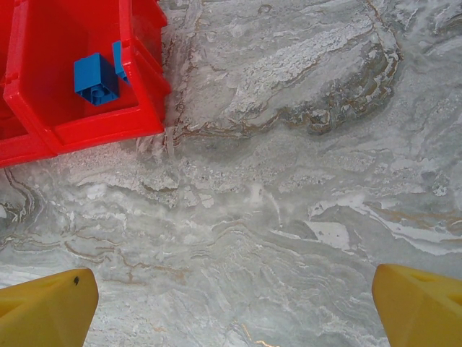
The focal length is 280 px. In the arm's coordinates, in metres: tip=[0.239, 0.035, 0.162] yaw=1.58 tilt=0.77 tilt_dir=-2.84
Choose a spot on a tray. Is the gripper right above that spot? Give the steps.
Tray: at (86, 123)
Spot straight below the gripper: (284, 266)
Gap right in the picture ≈ -0.165 m
Gap up in the picture ≈ 0.129 m
Picture right, in the arm's axes = (cos(yaw), sin(yaw)) = (cos(1.58), sin(1.58)) = (-0.009, 1.000)
Picture up, in the arm's axes = (-sin(yaw), cos(yaw)) = (-1.000, -0.009)
Move = gap right × picture right + gap up × picture up = -0.165 × (-0.009, 1.000) + 0.129 × (-1.000, -0.009) = (-0.128, -0.166) m
Target = tip + move = (0.239, 0.035) + (-0.128, -0.166) = (0.111, -0.131) m
Distance to move = √((-0.128)² + (-0.166)²) = 0.210 m
Lined up (within 0.02 m)? 0.210 ≥ 0.02, so no
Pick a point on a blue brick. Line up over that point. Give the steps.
Blue brick: at (96, 77)
Spot straight below the gripper: (284, 266)
Gap right in the picture ≈ -0.170 m
Gap up in the picture ≈ 0.186 m
Picture right, in the arm's axes = (cos(yaw), sin(yaw)) = (cos(1.58), sin(1.58)) = (-0.009, 1.000)
Picture up, in the arm's axes = (-sin(yaw), cos(yaw)) = (-1.000, -0.009)
Move = gap right × picture right + gap up × picture up = -0.170 × (-0.009, 1.000) + 0.186 × (-1.000, -0.009) = (-0.184, -0.172) m
Target = tip + move = (0.239, 0.035) + (-0.184, -0.172) = (0.055, -0.137) m
Distance to move = √((-0.184)² + (-0.172)²) = 0.252 m
Lined up before the move (within 0.02 m)? 0.252 ≥ 0.02, so no
